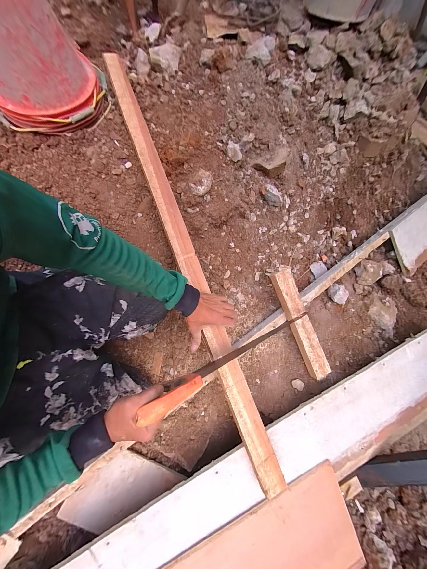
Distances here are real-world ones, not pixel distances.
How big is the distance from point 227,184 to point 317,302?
549 mm

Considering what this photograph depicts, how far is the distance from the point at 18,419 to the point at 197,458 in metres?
0.457

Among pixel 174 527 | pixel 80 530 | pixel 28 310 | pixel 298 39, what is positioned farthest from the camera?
pixel 298 39

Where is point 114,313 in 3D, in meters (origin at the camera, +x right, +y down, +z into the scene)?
(-0.240, 0.070, 0.467)

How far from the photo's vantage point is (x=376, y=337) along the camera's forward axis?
698 mm

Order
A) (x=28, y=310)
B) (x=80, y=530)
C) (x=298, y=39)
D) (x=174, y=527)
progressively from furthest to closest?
(x=298, y=39)
(x=80, y=530)
(x=174, y=527)
(x=28, y=310)

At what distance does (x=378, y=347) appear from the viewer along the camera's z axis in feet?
2.246

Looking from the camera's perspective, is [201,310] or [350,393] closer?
[201,310]

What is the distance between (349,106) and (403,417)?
3.802 ft

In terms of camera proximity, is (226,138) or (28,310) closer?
(28,310)

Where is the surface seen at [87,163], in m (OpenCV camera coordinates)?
(-0.392, -0.376, 0.602)

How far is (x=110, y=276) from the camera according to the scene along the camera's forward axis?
35.5 cm

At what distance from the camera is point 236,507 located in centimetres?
49.1

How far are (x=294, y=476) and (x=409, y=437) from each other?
1.652 ft

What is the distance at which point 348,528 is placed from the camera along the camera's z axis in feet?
1.781

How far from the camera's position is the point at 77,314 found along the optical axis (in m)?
0.418

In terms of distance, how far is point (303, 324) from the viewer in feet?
2.001

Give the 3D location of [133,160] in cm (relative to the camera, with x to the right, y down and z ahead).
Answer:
(-25.9, -40.4, 62.7)

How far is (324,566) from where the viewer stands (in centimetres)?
51.5

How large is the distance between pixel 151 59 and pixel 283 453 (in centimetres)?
132.4

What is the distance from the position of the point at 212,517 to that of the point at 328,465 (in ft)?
1.108

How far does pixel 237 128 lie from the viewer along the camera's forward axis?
0.656m

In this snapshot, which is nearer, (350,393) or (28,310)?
(28,310)
